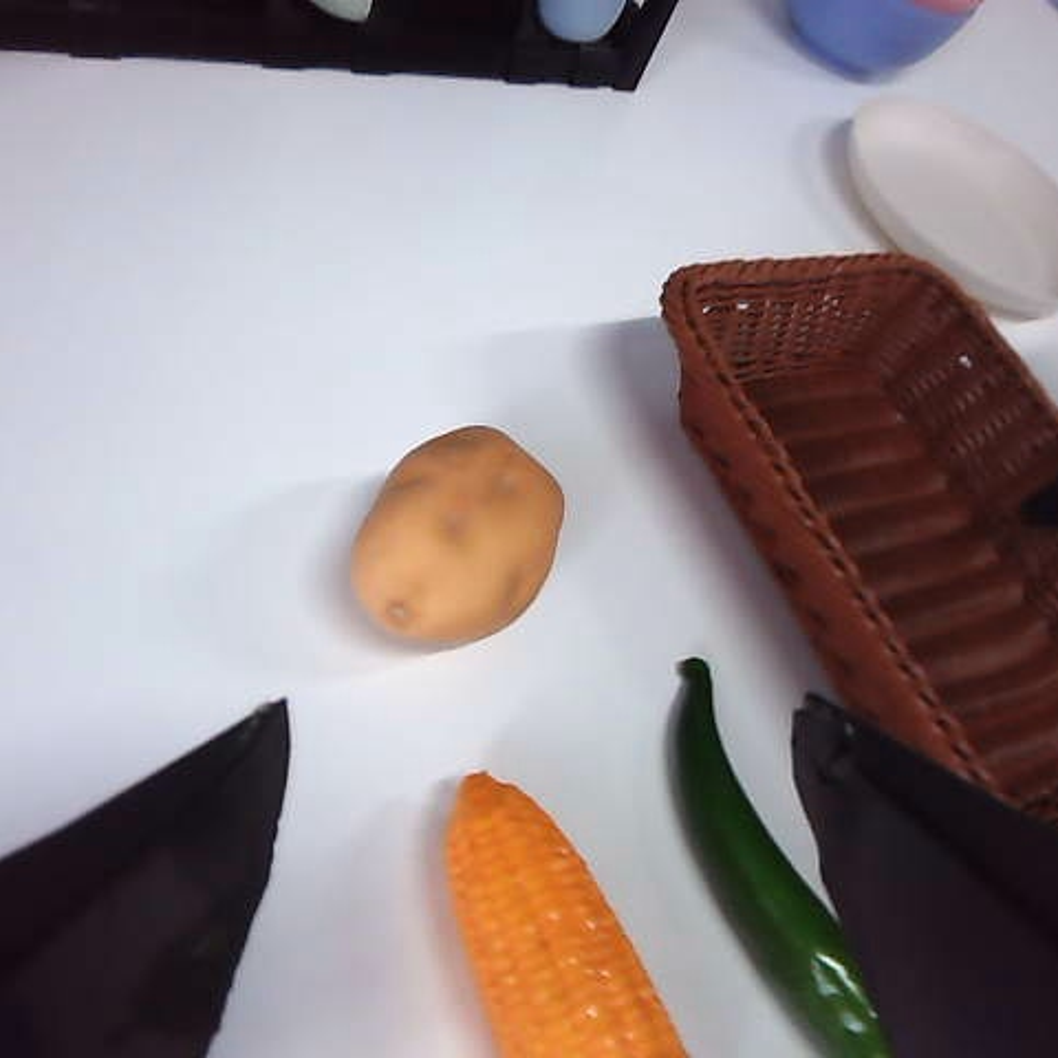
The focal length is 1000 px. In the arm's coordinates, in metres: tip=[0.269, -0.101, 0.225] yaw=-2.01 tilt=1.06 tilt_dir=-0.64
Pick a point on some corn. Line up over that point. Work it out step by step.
Corn: at (552, 935)
Spot straight below the gripper: (305, 1045)
Offset right in the image ≈ 0.054 m
Offset up in the image ≈ 0.019 m
Image right, in the arm's axes = (cos(yaw), sin(yaw)) = (cos(-2.01), sin(-2.01)) = (-0.425, -0.905)
Image up, in the arm's axes = (-sin(yaw), cos(yaw)) = (0.905, -0.425)
Move = offset right × image right + offset up × image up = 0.054 × (-0.425, -0.905) + 0.019 × (0.905, -0.425) = (-0.006, -0.057) m
New position = tip + move = (0.269, -0.101) + (-0.006, -0.057) = (0.263, -0.158) m
Distance to move = √((-0.006)² + (-0.057)²) = 0.057 m
Lined up already (within 0.02 m)? 0.057 ≥ 0.02, so no
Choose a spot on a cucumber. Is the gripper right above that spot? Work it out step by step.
Cucumber: at (757, 880)
Spot straight below the gripper: (305, 1045)
Offset right in the image ≈ 0.135 m
Offset up in the image ≈ 0.051 m
Image right, in the arm's axes = (cos(yaw), sin(yaw)) = (cos(-2.01), sin(-2.01)) = (-0.425, -0.905)
Image up, in the arm's axes = (-sin(yaw), cos(yaw)) = (0.905, -0.425)
Move = offset right × image right + offset up × image up = 0.135 × (-0.425, -0.905) + 0.051 × (0.905, -0.425) = (-0.011, -0.144) m
New position = tip + move = (0.269, -0.101) + (-0.011, -0.144) = (0.258, -0.245) m
Distance to move = √((-0.011)² + (-0.144)²) = 0.144 m
Lined up (within 0.02 m)? 0.144 ≥ 0.02, so no
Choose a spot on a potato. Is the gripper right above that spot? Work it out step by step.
Potato: at (455, 538)
Spot straight below the gripper: (305, 1045)
Offset right in the image ≈ 0.018 m
Offset up in the image ≈ 0.134 m
Image right, in the arm's axes = (cos(yaw), sin(yaw)) = (cos(-2.01), sin(-2.01)) = (-0.425, -0.905)
Image up, in the arm's axes = (-sin(yaw), cos(yaw)) = (0.905, -0.425)
Move = offset right × image right + offset up × image up = 0.018 × (-0.425, -0.905) + 0.134 × (0.905, -0.425) = (0.114, -0.073) m
New position = tip + move = (0.269, -0.101) + (0.114, -0.073) = (0.383, -0.174) m
Distance to move = √(0.114² + (-0.073)²) = 0.135 m
Lined up (within 0.02 m)? 0.135 ≥ 0.02, so no
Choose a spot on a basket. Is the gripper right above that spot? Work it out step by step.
Basket: at (858, 441)
Spot straight below the gripper: (305, 1045)
Offset right in the image ≈ 0.227 m
Offset up in the image ≈ 0.277 m
Image right, in the arm's axes = (cos(yaw), sin(yaw)) = (cos(-2.01), sin(-2.01)) = (-0.425, -0.905)
Image up, in the arm's axes = (-sin(yaw), cos(yaw)) = (0.905, -0.425)
Move = offset right × image right + offset up × image up = 0.227 × (-0.425, -0.905) + 0.277 × (0.905, -0.425) = (0.154, -0.323) m
New position = tip + move = (0.269, -0.101) + (0.154, -0.323) = (0.423, -0.424) m
Distance to move = √(0.154² + (-0.323)²) = 0.358 m
Lined up (within 0.02 m)? 0.358 ≥ 0.02, so no
